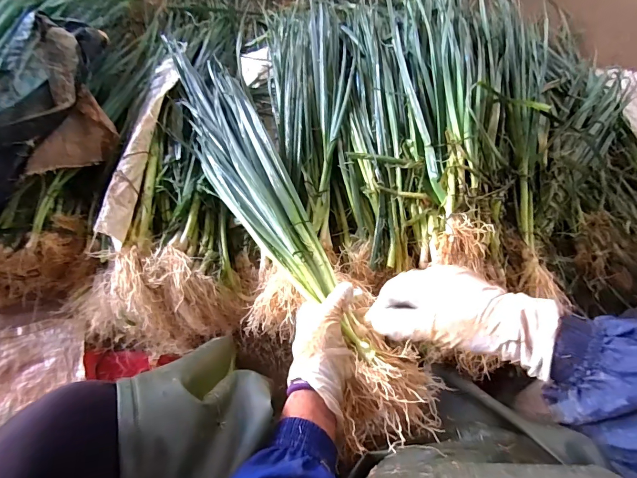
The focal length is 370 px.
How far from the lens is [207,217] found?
2.175 ft

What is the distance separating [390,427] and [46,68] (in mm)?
892

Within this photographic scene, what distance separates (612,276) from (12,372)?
1.09 meters

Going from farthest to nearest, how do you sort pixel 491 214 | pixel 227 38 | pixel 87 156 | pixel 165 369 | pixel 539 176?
pixel 227 38 > pixel 87 156 > pixel 539 176 > pixel 491 214 > pixel 165 369

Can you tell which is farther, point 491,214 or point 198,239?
point 198,239

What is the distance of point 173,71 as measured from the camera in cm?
84.5

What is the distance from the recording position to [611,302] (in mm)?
638

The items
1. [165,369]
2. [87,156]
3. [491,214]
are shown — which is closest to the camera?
[165,369]

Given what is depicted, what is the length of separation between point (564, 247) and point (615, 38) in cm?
99.0

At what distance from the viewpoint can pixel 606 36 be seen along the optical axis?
3.962ft

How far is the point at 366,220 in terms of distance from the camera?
0.61 meters

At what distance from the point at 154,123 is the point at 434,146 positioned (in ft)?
1.70

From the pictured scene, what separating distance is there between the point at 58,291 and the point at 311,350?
613 millimetres

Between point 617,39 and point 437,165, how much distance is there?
3.696 feet

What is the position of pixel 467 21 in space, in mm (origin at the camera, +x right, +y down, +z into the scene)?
(291, -425, 725)

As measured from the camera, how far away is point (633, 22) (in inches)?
47.45

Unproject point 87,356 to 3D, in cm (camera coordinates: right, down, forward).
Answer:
(-41.3, 21.0, 66.4)

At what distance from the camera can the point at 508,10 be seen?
0.76 m

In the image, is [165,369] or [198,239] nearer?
[165,369]

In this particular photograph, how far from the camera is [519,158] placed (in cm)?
61.7

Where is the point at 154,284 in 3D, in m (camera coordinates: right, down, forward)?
(-0.263, 0.072, 0.594)

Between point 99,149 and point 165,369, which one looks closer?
point 165,369

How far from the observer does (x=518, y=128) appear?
63.7 centimetres
